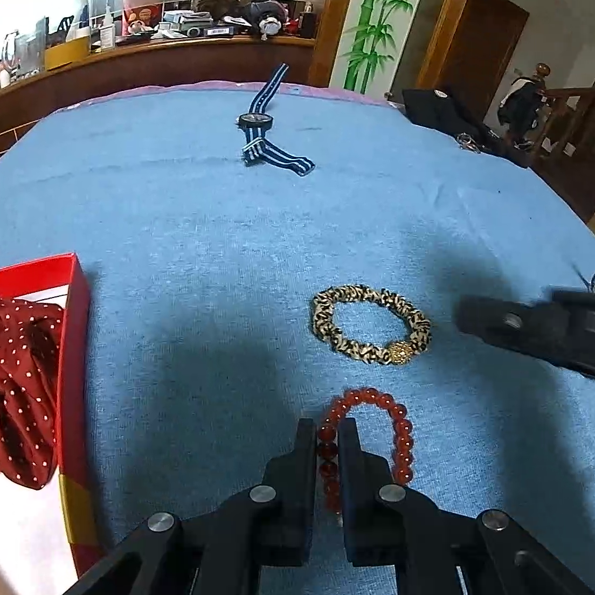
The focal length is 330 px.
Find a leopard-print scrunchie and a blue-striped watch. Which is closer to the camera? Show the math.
Leopard-print scrunchie: at (371, 327), depth ~ 18.3 cm
Blue-striped watch: at (255, 121), depth ~ 30.0 cm
Depths: 18.3 < 30.0
Closer to the camera: leopard-print scrunchie
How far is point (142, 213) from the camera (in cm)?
20.1
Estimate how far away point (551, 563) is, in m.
0.046
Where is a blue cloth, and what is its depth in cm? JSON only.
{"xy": [201, 263], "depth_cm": 18.5}
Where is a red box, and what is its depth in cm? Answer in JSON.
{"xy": [77, 327], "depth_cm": 12.9}
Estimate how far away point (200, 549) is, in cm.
6.3
